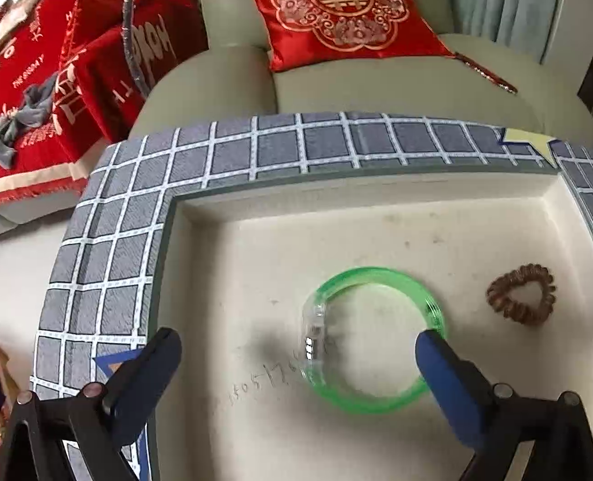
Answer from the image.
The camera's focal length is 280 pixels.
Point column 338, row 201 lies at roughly 17.2 centimetres from the camera.
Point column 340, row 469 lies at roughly 10.4 centimetres from the camera.
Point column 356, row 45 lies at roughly 47.1 centimetres from the camera.
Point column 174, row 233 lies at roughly 15.3 centimetres from the camera.
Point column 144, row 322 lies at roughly 15.7 centimetres from the camera.
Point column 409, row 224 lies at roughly 16.9 centimetres from the camera.
